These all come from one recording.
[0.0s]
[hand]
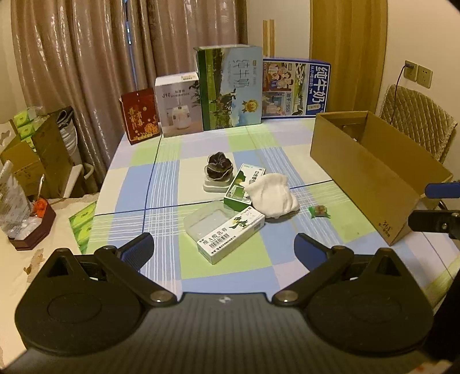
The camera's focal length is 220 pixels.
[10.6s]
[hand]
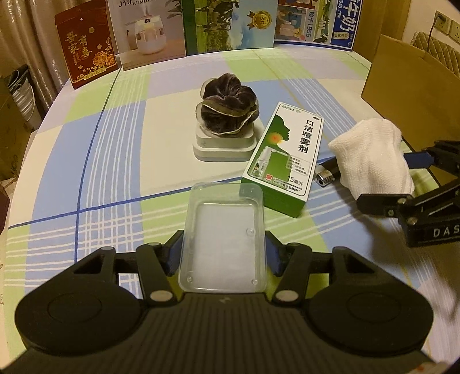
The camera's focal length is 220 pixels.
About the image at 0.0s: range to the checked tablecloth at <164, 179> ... 50.9cm.
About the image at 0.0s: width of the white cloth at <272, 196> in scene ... 7.8cm.
